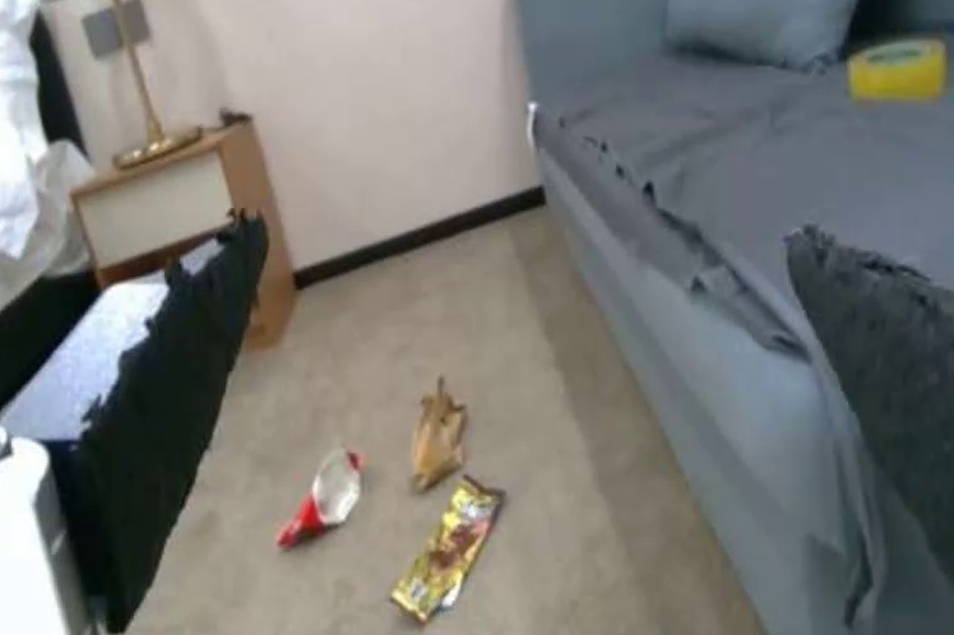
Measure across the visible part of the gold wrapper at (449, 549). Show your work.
True size ~ 7.0 cm
Endpoints: (431, 538), (472, 563)
Size in the image = sqrt((472 - 431)**2 + (563 - 538)**2) = 48 px
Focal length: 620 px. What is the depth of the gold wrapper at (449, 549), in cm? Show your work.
Depth = focal length * true size / size in the image = 620 * 7.0 / 48 = 90.4 cm
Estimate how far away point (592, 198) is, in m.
1.044
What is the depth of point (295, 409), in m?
1.359
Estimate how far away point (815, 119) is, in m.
0.893
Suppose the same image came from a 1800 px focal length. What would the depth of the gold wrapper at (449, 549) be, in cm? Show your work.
Depth = focal length * true size / size in the image = 1800 * 7.0 / 48 = 262.5 cm
